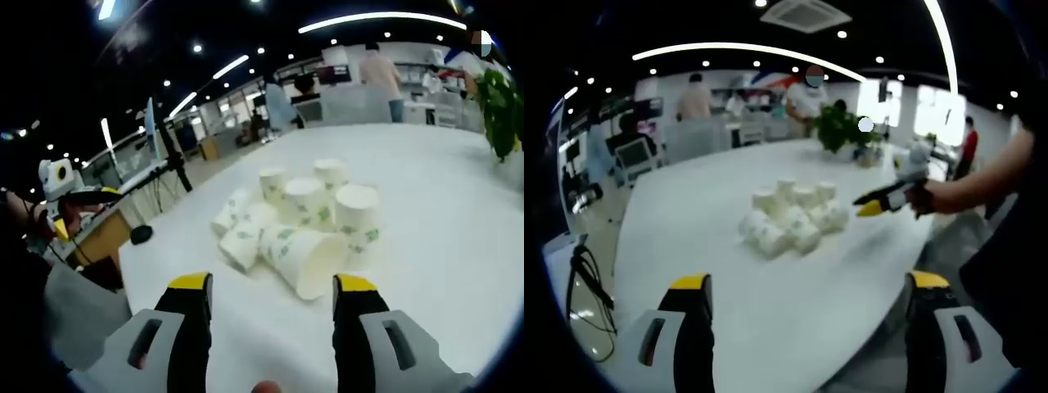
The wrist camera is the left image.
Camera-wise, point (234, 196) or the paper cups near (307, 233), which is closer? Answer in a sentence. The paper cups near (307, 233) are closer.
Of point (276, 256) and point (159, 168), which is a longer way from the camera? Answer in a sentence. Point (159, 168) is the more distant one.
Estimate the camera's range to point (400, 273). Answer in a sentence. The depth is 14.4 cm.
Camera distance of point (218, 153)? Answer in a sentence. Point (218, 153) sits about 487.5 cm away.
Less than 400 cm between the lens and point (184, 144)? Yes or no? No
how far apart the paper cups near (307, 233) and point (234, 196)
Answer in a sentence. It's about 16.5 cm.
Please tell me the depth of point (379, 146) as seen from the camera. Tell me briefly. Roughly 48.4 cm.
